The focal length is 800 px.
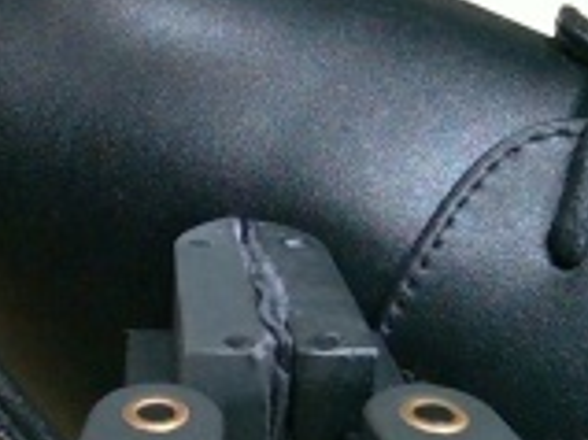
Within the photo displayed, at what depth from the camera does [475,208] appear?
3.93 inches

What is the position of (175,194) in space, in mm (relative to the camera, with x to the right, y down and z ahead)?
(-16, -3, 104)

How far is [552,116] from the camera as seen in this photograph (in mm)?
104

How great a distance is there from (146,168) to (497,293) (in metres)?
0.046

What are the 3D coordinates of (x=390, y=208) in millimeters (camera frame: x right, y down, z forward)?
(11, -1, 101)

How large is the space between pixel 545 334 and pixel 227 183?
4.2 cm

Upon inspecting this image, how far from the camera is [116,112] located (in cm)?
10.5

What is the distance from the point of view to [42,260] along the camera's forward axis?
0.105 meters

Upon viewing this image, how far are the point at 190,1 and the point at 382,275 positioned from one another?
46mm

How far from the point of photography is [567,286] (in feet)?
0.316

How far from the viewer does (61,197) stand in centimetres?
10.4

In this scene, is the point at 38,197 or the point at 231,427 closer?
the point at 231,427

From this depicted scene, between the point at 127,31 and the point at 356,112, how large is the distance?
0.033 m

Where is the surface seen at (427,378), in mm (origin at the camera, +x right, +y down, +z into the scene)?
(15, 19, 97)

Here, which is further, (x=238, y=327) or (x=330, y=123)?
(x=330, y=123)

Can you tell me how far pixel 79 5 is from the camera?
0.357 feet

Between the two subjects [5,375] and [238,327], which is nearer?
[238,327]

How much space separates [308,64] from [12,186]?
0.042 meters

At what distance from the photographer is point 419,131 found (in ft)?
0.342

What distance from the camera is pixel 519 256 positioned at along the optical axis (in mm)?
98

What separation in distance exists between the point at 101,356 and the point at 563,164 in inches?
2.47
